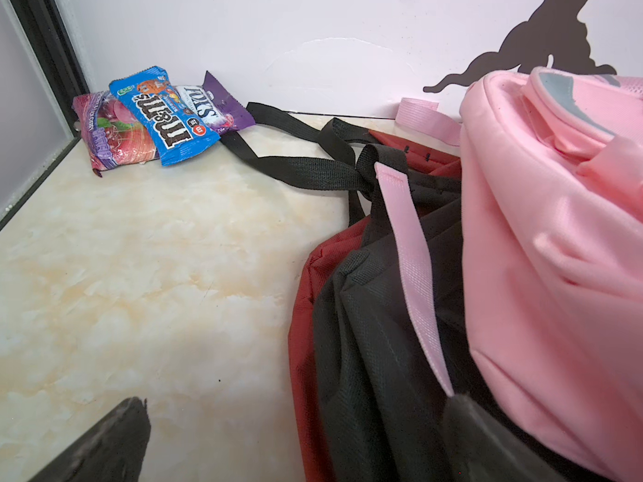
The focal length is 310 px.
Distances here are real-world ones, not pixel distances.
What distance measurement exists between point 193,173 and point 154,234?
0.080 meters

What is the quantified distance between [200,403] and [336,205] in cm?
18.4

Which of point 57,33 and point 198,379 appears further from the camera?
point 57,33

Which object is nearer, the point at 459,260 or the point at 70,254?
the point at 459,260

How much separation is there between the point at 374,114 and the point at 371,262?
346 millimetres

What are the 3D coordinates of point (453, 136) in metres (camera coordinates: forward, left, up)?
(0.389, -0.154, 0.116)

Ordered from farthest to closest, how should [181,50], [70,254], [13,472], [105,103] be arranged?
[181,50], [105,103], [70,254], [13,472]

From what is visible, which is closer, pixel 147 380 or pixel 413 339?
pixel 413 339

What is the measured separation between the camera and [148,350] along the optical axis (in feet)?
0.580

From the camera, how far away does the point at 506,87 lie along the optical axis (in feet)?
0.686

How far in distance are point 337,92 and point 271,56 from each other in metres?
0.098

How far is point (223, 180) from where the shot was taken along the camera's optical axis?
0.291m

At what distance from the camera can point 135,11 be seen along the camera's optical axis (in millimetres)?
345

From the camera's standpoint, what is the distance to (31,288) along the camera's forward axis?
7.57 inches

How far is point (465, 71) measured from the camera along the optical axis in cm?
42.8

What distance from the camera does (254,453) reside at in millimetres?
152

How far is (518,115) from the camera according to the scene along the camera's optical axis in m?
0.187

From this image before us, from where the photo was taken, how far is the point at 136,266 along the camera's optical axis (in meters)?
0.214

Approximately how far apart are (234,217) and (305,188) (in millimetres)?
71

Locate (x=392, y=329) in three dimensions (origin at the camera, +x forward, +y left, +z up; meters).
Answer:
(0.132, -0.028, -0.034)

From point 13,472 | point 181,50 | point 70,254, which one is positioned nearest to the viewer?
point 13,472

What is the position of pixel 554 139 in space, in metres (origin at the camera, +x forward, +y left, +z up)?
(0.176, -0.120, 0.050)

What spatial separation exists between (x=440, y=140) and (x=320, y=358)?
337mm
